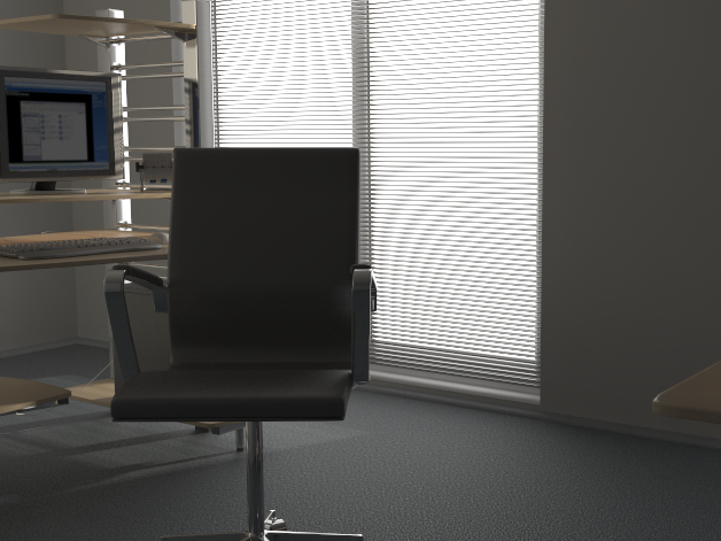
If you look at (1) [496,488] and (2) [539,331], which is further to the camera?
(2) [539,331]

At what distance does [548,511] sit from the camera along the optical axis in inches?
115

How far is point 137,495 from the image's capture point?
314 centimetres

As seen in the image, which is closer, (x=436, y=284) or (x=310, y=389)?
(x=310, y=389)

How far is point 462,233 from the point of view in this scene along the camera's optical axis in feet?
14.0

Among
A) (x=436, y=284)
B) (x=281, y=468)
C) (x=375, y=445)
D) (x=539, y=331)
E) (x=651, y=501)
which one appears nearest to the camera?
(x=651, y=501)

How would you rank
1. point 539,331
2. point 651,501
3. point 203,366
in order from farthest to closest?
point 539,331 > point 651,501 > point 203,366

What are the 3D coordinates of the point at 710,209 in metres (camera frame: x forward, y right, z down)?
(3.42, 1.20, -0.21)

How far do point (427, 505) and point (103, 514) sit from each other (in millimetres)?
934

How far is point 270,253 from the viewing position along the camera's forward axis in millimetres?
2605

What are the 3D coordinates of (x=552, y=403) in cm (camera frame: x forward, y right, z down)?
(388, 74, 51)

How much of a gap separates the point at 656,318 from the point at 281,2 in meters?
2.21

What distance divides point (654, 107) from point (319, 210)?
150cm

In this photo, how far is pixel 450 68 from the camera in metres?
4.22

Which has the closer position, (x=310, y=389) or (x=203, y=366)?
(x=310, y=389)

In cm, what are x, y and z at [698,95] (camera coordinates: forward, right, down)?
(341, 115, -60)

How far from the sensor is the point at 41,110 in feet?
11.4

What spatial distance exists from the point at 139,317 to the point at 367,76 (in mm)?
1461

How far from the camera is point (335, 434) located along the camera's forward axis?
3.75 meters

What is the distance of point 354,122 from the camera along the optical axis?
4.53 meters

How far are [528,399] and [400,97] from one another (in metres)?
1.41

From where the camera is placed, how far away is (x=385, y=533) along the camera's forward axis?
2.78 metres

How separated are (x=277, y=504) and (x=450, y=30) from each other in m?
2.15
